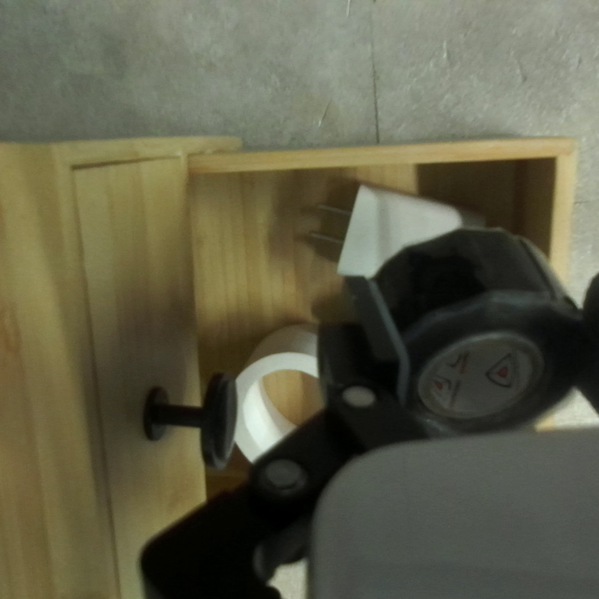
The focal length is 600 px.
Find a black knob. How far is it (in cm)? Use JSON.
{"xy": [219, 420], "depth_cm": 18.0}
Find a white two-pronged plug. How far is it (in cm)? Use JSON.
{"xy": [393, 227], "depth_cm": 26.1}
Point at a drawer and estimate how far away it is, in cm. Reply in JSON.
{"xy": [563, 206], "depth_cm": 19.8}
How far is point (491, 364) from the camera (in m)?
0.143
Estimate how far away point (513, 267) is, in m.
0.141
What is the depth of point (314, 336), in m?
0.272
